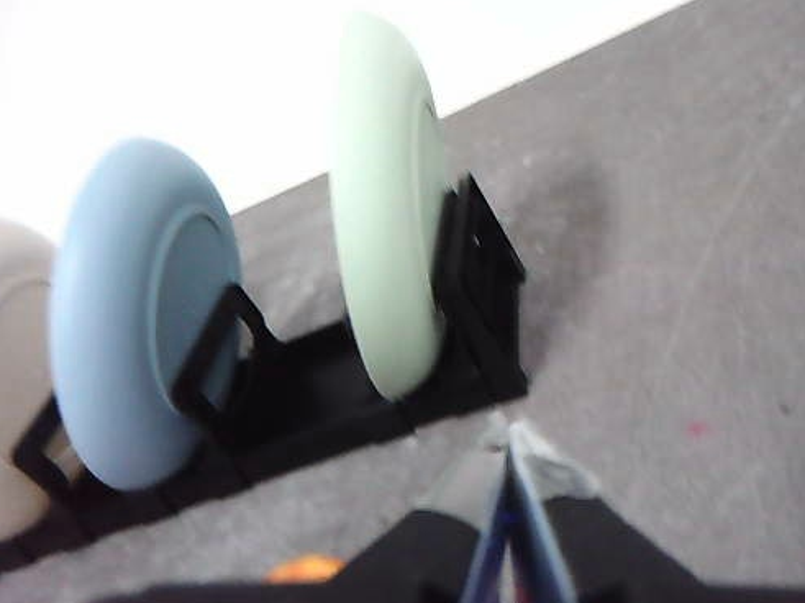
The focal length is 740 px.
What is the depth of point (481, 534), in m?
0.092
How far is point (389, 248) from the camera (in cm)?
31.4
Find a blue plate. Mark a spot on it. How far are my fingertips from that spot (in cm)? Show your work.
Where the fingertips would meet: pixel (509, 440), depth ≈ 13.4 cm
Blue plate: pixel (148, 251), depth ≈ 37.1 cm
Ahead = object depth − fingertip depth = 37.1 − 13.4 = 23.7 cm
Right of the fingertips ≈ -18.0 cm
Down from the fingertips ≈ -4.9 cm
Distance = √(ahead² + right² + down²) = √(23.7² + (-18.0)² + (-4.9)²) = 30.2 cm
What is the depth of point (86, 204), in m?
0.348
